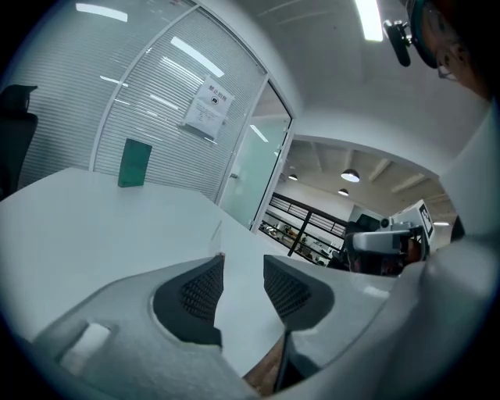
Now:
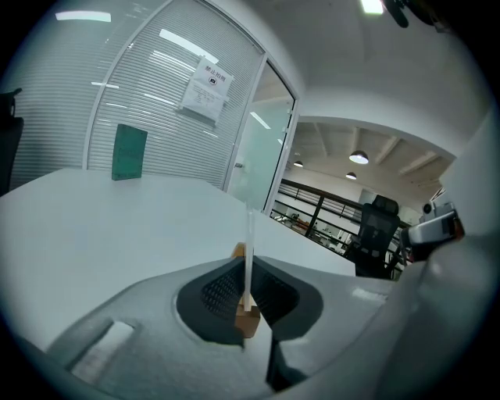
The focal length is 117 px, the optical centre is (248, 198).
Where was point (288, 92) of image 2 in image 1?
[286, 111]
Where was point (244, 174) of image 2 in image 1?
[239, 183]
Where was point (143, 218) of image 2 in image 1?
[149, 226]
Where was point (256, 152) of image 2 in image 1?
[251, 165]
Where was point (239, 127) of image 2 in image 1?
[235, 144]
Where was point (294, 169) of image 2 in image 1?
[288, 182]
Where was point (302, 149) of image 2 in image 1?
[298, 163]
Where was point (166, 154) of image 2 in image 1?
[166, 164]
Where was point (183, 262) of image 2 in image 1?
[179, 261]
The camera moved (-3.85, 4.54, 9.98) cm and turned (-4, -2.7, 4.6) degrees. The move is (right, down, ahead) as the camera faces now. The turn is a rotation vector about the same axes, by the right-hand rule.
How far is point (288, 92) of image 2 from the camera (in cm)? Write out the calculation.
Same point in image 1: (286, 111)
Lens distortion: too large to triangulate
Depth ~ 144.1 cm
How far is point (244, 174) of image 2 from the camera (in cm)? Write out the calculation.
Same point in image 1: (239, 183)
Lens distortion: small
Without the rotation = (239, 183) rotated by (4, 2.7, -4.6) degrees = (243, 175)
Parallax in x = 243 - 244 = -1 px, too small to triangulate
Depth ~ 227.1 cm
